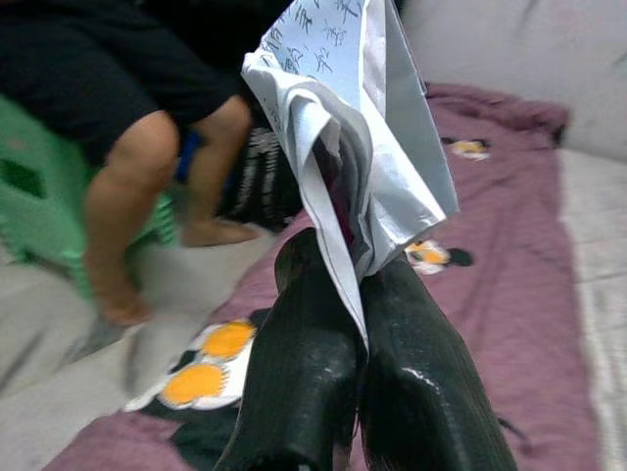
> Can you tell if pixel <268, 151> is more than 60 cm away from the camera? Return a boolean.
true
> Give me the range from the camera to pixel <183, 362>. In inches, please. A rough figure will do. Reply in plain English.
The depth of pixel <183, 362> is 18 in.
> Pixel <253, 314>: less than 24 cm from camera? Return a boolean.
false
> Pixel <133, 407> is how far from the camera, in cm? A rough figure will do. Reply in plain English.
Pixel <133, 407> appears at a camera distance of 42 cm.
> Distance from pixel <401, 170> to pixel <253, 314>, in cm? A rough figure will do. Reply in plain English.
The segment joining pixel <253, 314> and pixel <401, 170> has a length of 47 cm.
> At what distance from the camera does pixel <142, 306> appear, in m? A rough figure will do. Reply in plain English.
The distance from the camera to pixel <142, 306> is 1.00 m.
